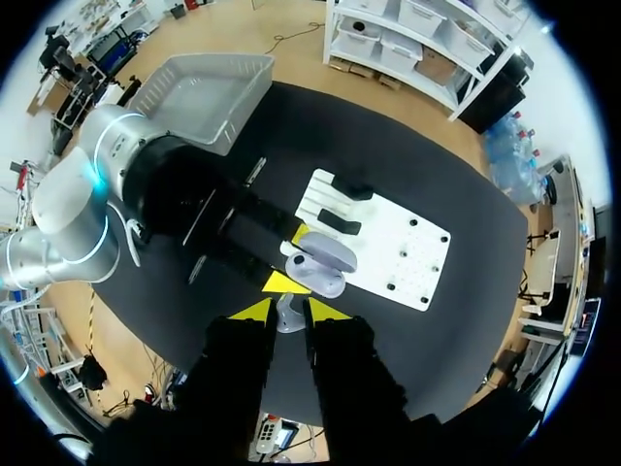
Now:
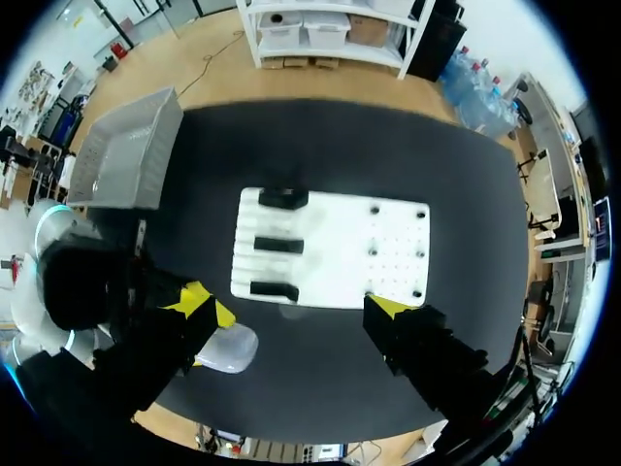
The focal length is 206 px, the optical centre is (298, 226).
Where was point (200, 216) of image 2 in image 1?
[269, 177]
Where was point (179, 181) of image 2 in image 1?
[256, 140]
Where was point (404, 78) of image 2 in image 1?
[454, 120]
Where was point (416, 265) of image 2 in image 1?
[430, 277]
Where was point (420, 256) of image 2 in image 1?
[434, 271]
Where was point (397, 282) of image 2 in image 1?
[412, 285]
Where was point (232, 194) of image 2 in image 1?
[304, 170]
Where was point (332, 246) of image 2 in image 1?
[375, 238]
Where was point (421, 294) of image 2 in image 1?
[427, 301]
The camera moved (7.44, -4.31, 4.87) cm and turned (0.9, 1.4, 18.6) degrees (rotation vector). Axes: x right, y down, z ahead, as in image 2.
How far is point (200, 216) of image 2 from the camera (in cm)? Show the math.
In image 1: (269, 177)
Lens distortion: too large to triangulate
Depth by eye ~ 30.5 cm
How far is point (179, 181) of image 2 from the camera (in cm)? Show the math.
In image 1: (256, 140)
Lens distortion: too large to triangulate
Depth by eye ~ 31.7 cm
